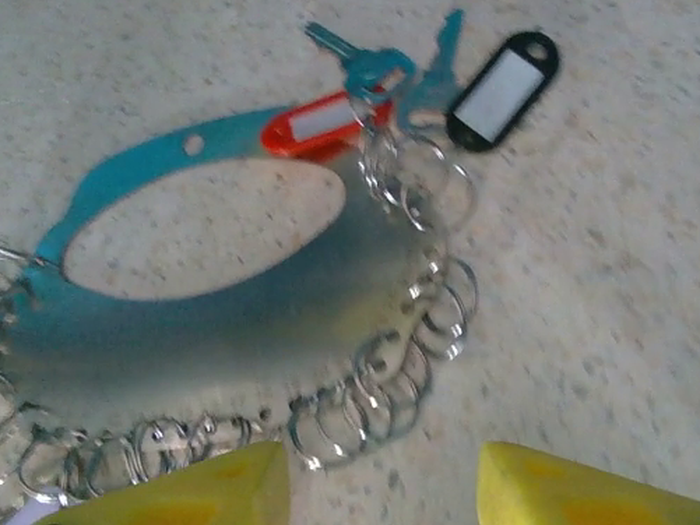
**how far past the point at column 549, row 310 is the point at column 11, row 193, depth-wise
1. 3 inches 2. 1 inch**
1

**how far is it the point at column 488, row 117 to the point at column 249, row 180
1. 6 inches 2. 3 inches**
2

**Measure the point at column 477, row 133 to the point at column 541, row 159, straight line. (in inches) A rough figure will do.**
1 inch

**Is the camera closer to the point at column 488, row 117 than to the point at column 401, row 475?
1. Yes 2. No**
2

**Pick the nearer of the point at column 541, row 159 and the point at column 249, row 180.
1. the point at column 541, row 159 2. the point at column 249, row 180**
1

**what depth is the point at column 477, row 133 at
1. 7 inches 2. 13 inches 3. 2 inches 4. 4 inches**
1

**Please compute the straight-line distance between the point at column 11, row 193 and the point at column 549, row 310.
1. 6 inches 2. 3 inches 3. 4 inches 4. 9 inches**
4

